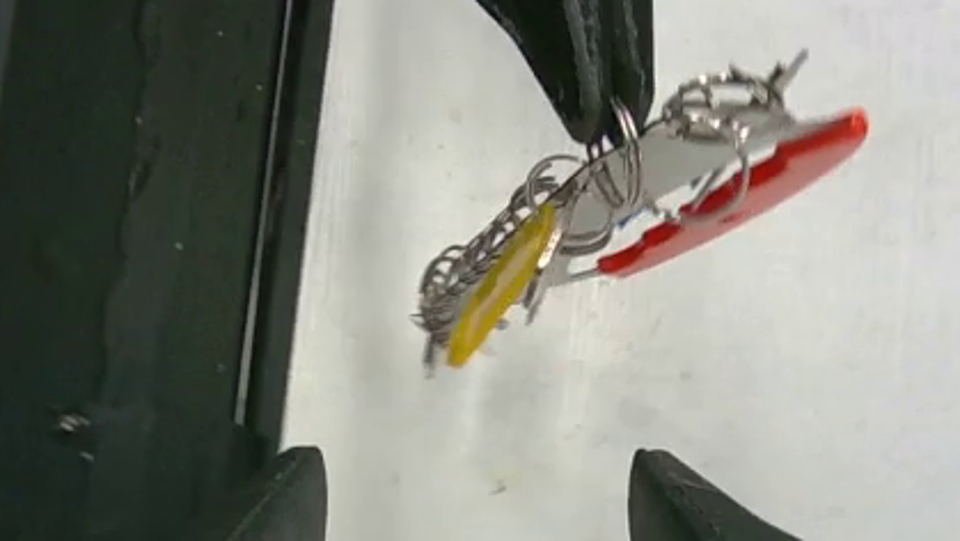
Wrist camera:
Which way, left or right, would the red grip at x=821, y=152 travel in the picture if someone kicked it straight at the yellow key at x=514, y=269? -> Left
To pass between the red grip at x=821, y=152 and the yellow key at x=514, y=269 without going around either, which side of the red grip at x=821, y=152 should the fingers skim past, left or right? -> Left
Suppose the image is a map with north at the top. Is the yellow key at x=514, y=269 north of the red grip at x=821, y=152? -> No
